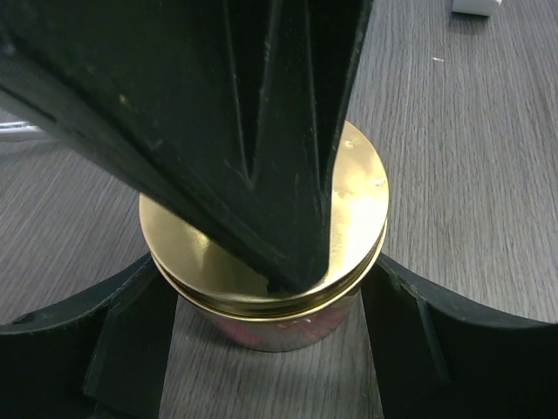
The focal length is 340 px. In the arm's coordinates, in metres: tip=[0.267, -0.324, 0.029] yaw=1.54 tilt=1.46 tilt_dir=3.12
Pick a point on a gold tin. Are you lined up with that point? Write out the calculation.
Gold tin: at (260, 319)
Spot straight below the gripper: (276, 271)
Gap right in the picture ≈ 0.001 m
Gap up in the picture ≈ -0.039 m
Picture right, in the arm's axes = (cos(yaw), sin(yaw)) = (cos(1.54), sin(1.54)) = (0.031, 1.000)
Picture up, in the arm's axes = (-sin(yaw), cos(yaw)) = (-1.000, 0.031)
Move = gap right × picture right + gap up × picture up = 0.001 × (0.031, 1.000) + (-0.039) × (-1.000, 0.031) = (0.039, 0.000) m
Goal = tip + move = (0.267, -0.324) + (0.039, 0.000) = (0.306, -0.324) m
Length of the move = √(0.039² + 0.000²) = 0.039 m
Lined up (within 0.02 m)? 0.039 ≥ 0.02, so no
